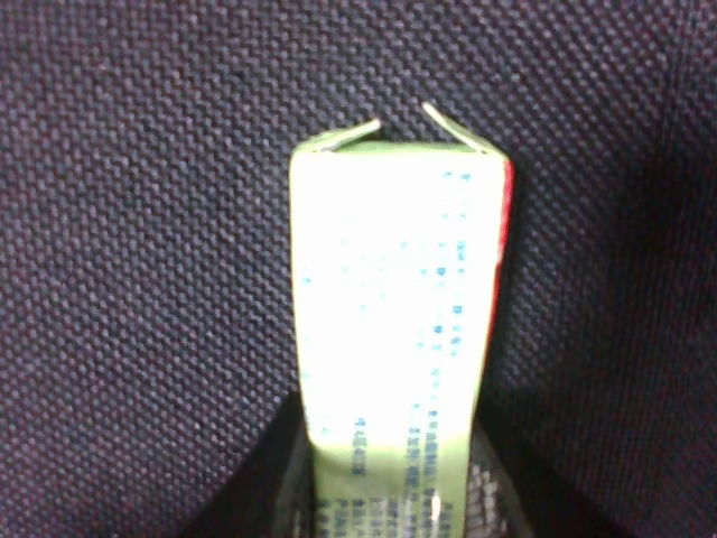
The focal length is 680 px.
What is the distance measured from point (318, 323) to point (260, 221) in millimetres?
23

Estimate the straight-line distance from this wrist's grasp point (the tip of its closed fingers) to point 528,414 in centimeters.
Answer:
2.8

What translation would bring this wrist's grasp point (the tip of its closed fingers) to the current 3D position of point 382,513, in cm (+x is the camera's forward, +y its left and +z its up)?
(-1.9, -0.1, -0.6)

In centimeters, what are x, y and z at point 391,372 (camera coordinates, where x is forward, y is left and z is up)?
(9.4, -0.4, -1.4)

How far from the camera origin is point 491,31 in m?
0.099

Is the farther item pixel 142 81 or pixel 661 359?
pixel 661 359

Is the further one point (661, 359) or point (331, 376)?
point (661, 359)

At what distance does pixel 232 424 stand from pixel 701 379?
83mm

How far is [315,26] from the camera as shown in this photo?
0.097 metres

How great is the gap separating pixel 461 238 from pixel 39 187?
6.2 centimetres

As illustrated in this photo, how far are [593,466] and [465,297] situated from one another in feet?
0.182

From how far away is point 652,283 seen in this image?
4.51 inches

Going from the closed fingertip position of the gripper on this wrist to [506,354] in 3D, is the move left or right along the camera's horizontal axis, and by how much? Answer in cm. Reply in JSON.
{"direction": "right", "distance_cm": 2.3}

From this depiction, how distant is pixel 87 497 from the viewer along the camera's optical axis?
0.089 meters

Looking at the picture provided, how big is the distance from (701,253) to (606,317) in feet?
0.060

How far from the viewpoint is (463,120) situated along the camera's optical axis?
0.103m

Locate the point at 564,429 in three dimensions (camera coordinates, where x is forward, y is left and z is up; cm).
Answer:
(12.4, -3.7, -2.9)

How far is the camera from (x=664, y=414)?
124 mm

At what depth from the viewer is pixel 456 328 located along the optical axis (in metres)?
0.093

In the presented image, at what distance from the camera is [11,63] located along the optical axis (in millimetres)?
95

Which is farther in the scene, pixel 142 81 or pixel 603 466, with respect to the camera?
pixel 603 466

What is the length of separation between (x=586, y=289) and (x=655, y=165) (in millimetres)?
22

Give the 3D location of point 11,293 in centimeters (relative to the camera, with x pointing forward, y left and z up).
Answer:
(10.7, 5.4, -0.4)

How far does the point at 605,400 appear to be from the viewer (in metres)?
0.122
